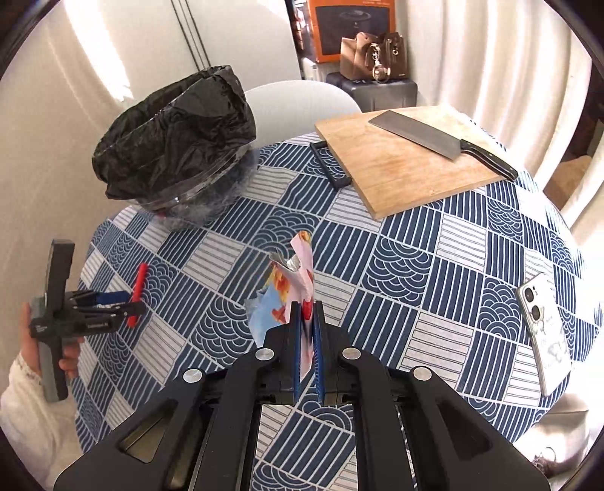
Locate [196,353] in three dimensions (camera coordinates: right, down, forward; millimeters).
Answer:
(-123, 121, 236)

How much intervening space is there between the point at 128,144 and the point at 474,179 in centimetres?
46.5

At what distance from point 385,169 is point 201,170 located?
0.250m

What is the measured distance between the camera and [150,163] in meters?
0.199

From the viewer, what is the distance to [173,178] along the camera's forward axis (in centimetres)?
22.4

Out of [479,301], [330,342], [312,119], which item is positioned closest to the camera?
[330,342]

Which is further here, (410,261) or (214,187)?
(214,187)

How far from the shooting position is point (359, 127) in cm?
37.7

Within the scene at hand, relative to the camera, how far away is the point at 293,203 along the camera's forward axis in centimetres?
32.6

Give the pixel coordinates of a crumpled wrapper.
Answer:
(287, 291)

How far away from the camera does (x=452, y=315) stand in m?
0.210

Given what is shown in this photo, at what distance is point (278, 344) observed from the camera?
0.278 ft

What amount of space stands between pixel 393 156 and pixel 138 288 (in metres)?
0.445

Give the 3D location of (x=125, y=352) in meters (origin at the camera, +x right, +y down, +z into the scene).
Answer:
(-0.260, 0.149, 0.245)

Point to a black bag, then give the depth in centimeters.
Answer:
[174, 140], 19.1 centimeters

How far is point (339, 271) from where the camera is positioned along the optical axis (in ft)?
0.857

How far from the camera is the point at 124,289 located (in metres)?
0.304

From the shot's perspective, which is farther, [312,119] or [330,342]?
[312,119]

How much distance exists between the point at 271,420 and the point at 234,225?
257 millimetres
